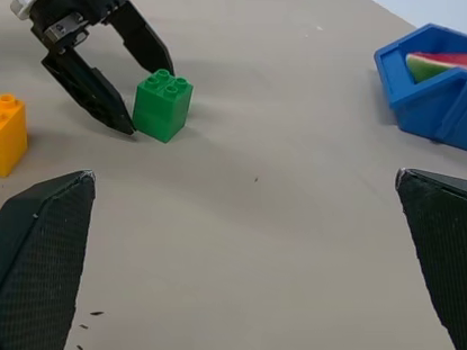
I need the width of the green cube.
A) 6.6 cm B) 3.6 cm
B

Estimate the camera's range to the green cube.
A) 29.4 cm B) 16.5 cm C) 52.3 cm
A

